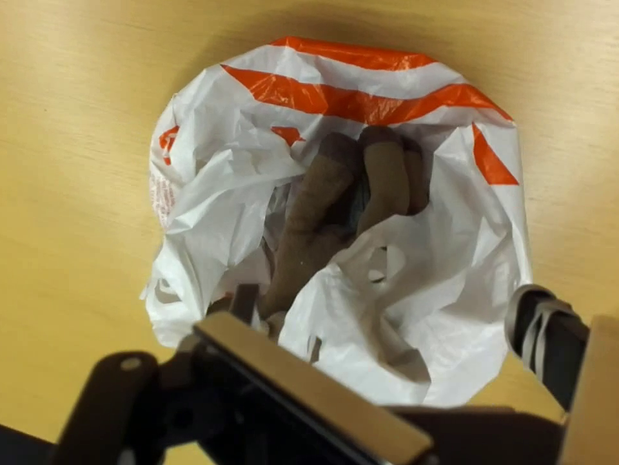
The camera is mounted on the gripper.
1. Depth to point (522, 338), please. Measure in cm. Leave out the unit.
15.6
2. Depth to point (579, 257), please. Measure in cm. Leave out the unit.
38.2
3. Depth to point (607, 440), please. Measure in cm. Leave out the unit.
7.8
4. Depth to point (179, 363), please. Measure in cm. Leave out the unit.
11.2
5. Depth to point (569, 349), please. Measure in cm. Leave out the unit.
13.2
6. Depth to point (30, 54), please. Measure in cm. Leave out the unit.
43.5
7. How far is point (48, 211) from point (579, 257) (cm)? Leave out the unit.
52.0
